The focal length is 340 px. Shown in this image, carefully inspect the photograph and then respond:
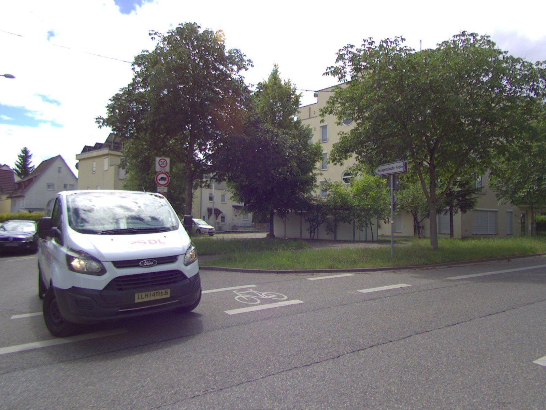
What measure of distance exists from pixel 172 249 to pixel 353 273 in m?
5.60

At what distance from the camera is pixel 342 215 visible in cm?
2065

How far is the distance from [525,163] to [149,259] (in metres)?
22.2

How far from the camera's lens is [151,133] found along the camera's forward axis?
587 inches

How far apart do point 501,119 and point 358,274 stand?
8.13 meters

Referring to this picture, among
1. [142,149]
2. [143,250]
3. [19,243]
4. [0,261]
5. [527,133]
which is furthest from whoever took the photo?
[142,149]

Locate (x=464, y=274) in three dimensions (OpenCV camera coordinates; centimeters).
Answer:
(480, 168, 862)

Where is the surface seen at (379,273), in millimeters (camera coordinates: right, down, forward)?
(2760, 1721, 8860)

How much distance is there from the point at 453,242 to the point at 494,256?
136 inches

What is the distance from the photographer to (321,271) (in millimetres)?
9263

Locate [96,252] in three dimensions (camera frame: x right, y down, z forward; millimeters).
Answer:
(-2193, 564, 4090)

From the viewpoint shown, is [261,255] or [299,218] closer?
[261,255]

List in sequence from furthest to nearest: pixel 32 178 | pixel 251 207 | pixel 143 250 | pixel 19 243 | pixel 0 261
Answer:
1. pixel 32 178
2. pixel 251 207
3. pixel 19 243
4. pixel 0 261
5. pixel 143 250

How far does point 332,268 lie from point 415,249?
15.2ft

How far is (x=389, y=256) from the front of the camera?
11050 mm

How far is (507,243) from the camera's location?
49.4 ft

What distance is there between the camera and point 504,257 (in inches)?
497

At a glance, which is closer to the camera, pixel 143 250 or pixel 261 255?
pixel 143 250

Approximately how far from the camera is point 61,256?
4.06m

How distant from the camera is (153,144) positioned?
57.5 feet

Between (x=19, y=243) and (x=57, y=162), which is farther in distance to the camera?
(x=57, y=162)

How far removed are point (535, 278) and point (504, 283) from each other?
1.17 metres

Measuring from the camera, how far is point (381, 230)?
31.6 m
